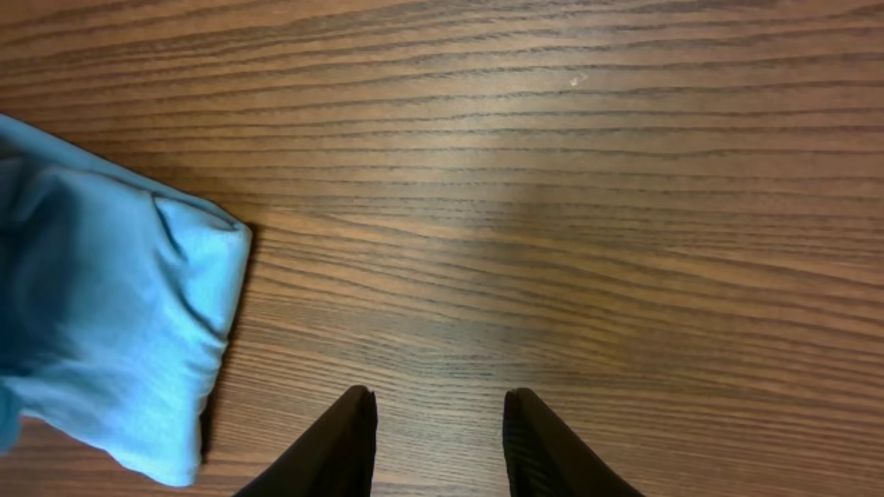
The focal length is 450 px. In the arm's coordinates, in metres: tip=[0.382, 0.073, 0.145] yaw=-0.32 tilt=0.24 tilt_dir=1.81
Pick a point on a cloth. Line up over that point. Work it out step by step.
Cloth: pixel (125, 253)
Going straight down, the gripper lands at: (476, 249)
Offset right in the picture ≈ -0.197 m
Offset up in the picture ≈ -0.005 m
Picture right, in the arm's axes = (cos(yaw), sin(yaw)) = (cos(-0.32), sin(-0.32)) = (0.949, -0.315)
Picture up, in the arm's axes = (-sin(yaw), cos(yaw)) = (0.315, 0.949)
Move = offset right · picture right + offset up · picture up = -0.197 · (0.949, -0.315) + (-0.005) · (0.315, 0.949) = (-0.189, 0.057) m
Target = tip + move = (0.382, 0.073) + (-0.189, 0.057) = (0.193, 0.130) m
Length of the move = √((-0.189)² + 0.057²) = 0.197 m
Lined up before moving (within 0.02 m)? 0.197 ≥ 0.02, so no
